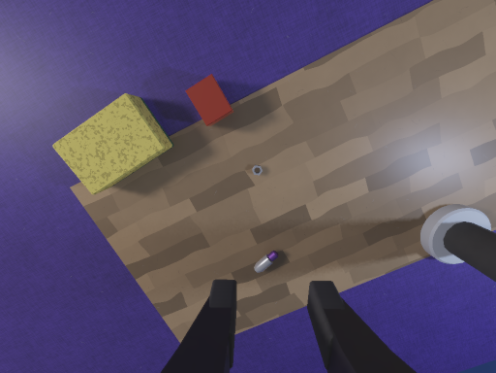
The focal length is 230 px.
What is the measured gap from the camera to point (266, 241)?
355 millimetres

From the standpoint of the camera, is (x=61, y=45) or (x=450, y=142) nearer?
(x=61, y=45)

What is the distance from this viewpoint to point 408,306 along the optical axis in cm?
39.2

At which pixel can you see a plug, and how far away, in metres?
(265, 261), 0.347 metres

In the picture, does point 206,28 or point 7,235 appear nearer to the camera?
point 206,28

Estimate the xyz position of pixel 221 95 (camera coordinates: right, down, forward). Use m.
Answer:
(-0.031, -0.104, 0.266)

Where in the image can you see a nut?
(255, 173)

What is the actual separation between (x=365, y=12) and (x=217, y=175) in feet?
0.895

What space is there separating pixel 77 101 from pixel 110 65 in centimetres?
6.5

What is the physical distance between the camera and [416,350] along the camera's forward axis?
0.417 m

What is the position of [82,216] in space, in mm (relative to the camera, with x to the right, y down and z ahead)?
(-244, 45, 343)

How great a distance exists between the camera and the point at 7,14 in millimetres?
276

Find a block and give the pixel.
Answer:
(209,100)

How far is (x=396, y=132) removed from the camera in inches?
12.43

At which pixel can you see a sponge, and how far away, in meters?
[113,143], 0.276 meters

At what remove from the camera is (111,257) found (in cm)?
36.1

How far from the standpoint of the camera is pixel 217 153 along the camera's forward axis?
32.0cm

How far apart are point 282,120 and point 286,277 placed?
0.242 meters

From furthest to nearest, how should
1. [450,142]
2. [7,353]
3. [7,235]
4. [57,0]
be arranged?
[7,353], [7,235], [450,142], [57,0]

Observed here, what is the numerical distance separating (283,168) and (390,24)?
8.51 inches

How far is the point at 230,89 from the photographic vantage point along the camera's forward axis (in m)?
0.301
